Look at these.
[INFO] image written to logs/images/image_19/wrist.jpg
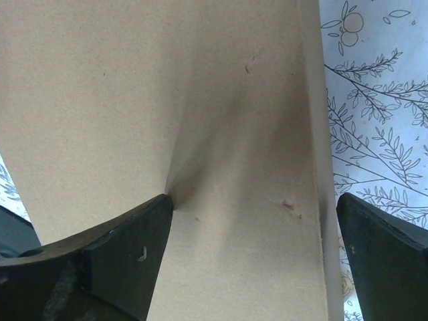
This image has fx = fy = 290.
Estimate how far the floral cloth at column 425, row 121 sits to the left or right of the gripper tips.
right: 93 mm
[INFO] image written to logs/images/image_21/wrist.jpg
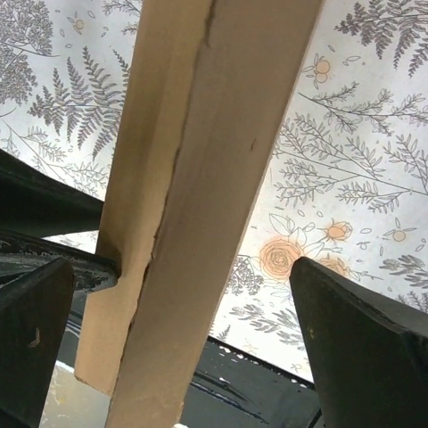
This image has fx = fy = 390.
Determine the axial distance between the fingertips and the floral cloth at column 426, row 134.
approx. 152 mm
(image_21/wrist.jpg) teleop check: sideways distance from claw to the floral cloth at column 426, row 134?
right: 184 mm
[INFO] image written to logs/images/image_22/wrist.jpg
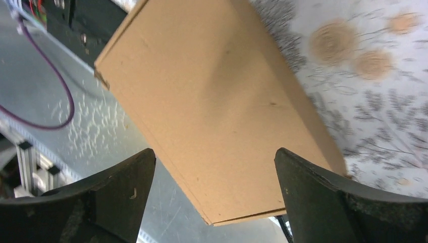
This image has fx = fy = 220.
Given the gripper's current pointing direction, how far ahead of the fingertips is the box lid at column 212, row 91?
approx. 80 mm
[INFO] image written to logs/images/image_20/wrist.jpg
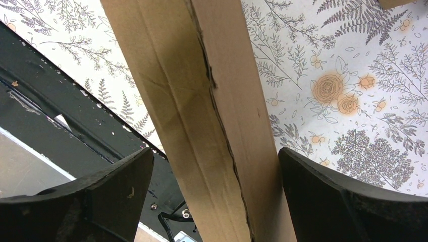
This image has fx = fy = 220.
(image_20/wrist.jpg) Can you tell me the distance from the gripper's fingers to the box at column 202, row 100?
approx. 61 mm
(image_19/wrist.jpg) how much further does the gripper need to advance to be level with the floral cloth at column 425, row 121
approx. 37 mm
